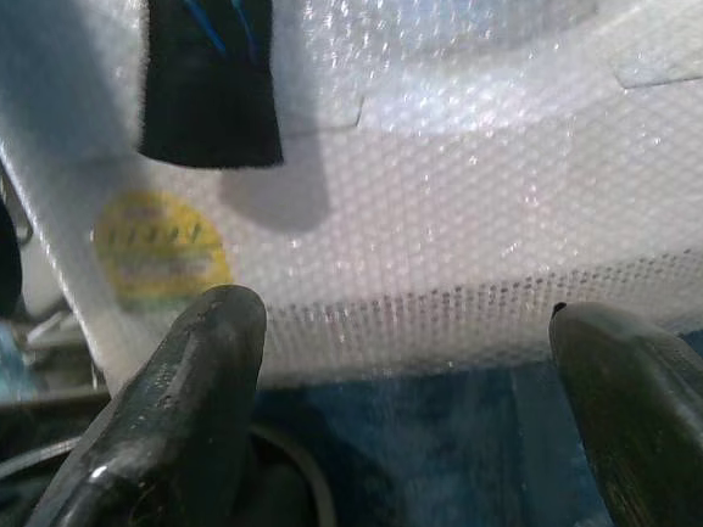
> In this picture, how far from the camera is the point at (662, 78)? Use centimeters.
approx. 25.4 cm
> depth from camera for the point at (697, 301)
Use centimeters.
approx. 31.7 cm
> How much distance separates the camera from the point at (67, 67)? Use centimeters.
approx. 25.6 cm
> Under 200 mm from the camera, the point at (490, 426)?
no
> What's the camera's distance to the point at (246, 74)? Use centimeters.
approx. 23.0 cm
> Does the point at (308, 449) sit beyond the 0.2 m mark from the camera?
yes
